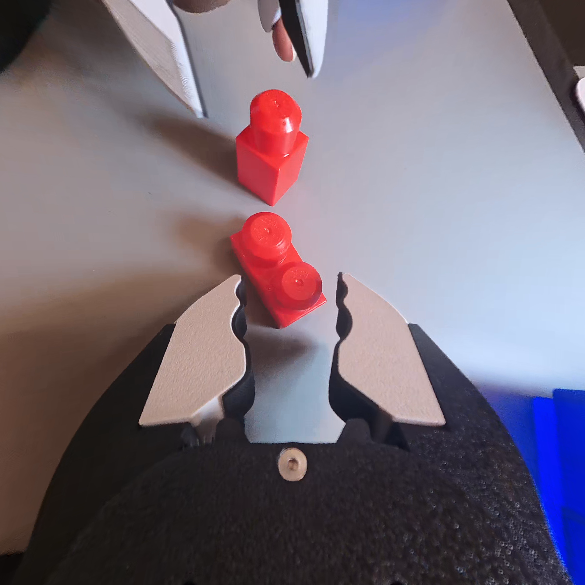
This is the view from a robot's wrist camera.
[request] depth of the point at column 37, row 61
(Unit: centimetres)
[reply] The camera is 16.8 centimetres from the point at column 37, row 61.
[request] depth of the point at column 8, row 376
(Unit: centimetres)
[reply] The camera is 12.9 centimetres from the point at column 8, row 376.
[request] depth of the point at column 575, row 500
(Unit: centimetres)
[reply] The camera is 13.2 centimetres from the point at column 575, row 500.
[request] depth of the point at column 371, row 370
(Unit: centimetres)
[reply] The camera is 7.4 centimetres from the point at column 371, row 370.
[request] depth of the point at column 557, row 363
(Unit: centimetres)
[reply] The camera is 18.7 centimetres from the point at column 557, row 363.
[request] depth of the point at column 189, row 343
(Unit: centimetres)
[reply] The camera is 8.4 centimetres from the point at column 189, row 343.
